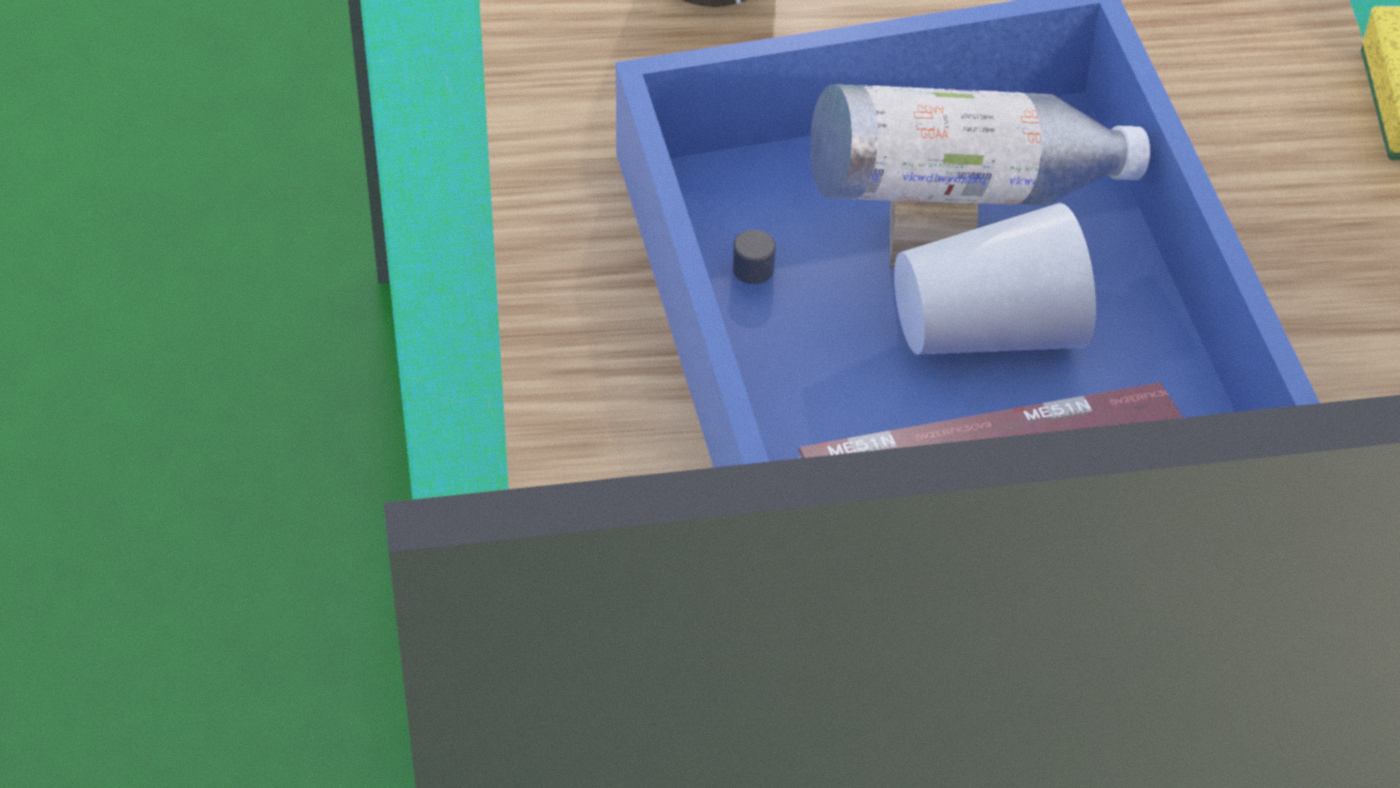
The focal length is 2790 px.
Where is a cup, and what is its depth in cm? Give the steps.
Position in the image: (1000, 287)
Opposite edges: (897, 304), (1092, 272)
Apparent size = √((1092 - 897)² + (304 - 272)²) = 198 px
Physical size ≈ 10.9 cm
Depth = focal length × physical size / apparent size = 2790 × 10.9 / 198 = 153.6 cm
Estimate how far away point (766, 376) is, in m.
1.541
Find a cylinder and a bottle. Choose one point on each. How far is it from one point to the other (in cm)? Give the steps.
Cylinder: at (754, 256), depth ≈ 156.8 cm
Bottle: at (963, 146), depth ≈ 151.6 cm
Gap across the image ≈ 12.6 cm
Depth gap = 156.8 - 151.6 = 5.2 cm
Total distance = √(gap across the image² + depth gap²) = √(12.6² + 5.2²) = 13.6 cm
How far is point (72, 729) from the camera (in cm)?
229.4
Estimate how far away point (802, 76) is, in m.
1.621
